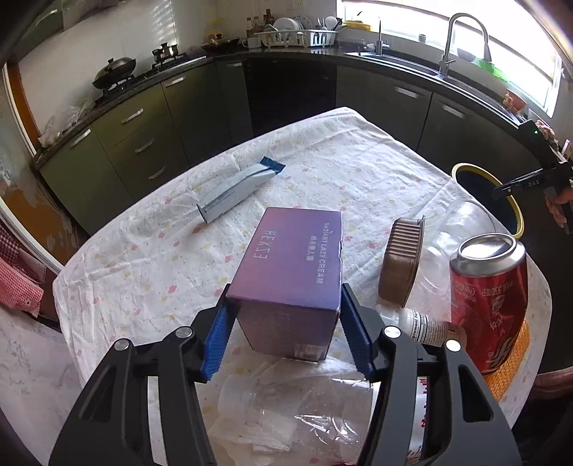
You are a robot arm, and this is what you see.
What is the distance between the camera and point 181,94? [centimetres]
103.1
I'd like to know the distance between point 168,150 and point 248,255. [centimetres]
140.1
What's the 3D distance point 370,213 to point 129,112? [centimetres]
131.1
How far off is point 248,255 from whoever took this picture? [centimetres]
12.1
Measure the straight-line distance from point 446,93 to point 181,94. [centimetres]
135.3
